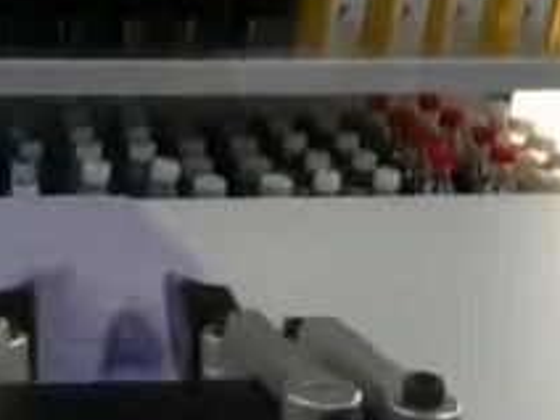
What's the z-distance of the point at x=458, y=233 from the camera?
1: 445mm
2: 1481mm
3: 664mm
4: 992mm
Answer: 1
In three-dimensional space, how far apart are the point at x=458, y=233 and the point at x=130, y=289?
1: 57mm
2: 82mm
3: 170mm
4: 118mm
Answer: 3
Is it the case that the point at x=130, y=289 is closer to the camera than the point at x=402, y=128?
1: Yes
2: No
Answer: 1
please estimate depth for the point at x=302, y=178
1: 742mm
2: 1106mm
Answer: 2
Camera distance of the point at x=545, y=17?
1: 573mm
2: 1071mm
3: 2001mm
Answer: 2
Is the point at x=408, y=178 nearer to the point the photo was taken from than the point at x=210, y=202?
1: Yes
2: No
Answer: 2
